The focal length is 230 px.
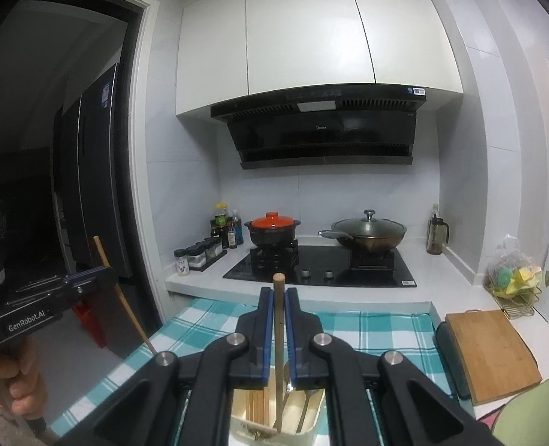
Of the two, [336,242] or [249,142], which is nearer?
[249,142]

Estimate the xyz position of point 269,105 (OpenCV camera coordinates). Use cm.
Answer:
(-2.1, -45.9, 81.8)

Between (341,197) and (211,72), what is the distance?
0.884 m

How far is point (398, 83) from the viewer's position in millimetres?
637

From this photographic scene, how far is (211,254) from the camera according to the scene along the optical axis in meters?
1.069

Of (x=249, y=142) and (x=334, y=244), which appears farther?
(x=334, y=244)

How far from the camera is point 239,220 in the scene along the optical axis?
1299 mm

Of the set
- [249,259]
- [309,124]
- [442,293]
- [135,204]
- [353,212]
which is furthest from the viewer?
[353,212]

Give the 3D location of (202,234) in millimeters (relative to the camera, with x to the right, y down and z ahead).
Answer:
(-379, 60, 1173)

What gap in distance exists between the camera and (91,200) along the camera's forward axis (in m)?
0.902

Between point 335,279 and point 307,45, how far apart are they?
0.914 m

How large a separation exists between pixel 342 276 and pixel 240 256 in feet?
1.739

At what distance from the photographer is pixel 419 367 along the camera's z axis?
0.394 meters

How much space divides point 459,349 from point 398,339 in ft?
0.648

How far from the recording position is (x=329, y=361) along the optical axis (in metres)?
0.062

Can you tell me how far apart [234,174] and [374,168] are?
2.555ft

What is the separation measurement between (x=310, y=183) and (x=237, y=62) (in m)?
0.708

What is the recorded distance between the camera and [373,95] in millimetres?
693

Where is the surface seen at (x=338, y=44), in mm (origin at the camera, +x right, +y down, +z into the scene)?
(240, -687, 662)

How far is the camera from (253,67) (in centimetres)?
77.8

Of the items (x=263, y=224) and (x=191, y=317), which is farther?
(x=263, y=224)

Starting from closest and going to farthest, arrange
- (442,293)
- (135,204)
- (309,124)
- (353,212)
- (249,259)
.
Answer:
(442,293) → (135,204) → (309,124) → (249,259) → (353,212)

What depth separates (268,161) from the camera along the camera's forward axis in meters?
1.149
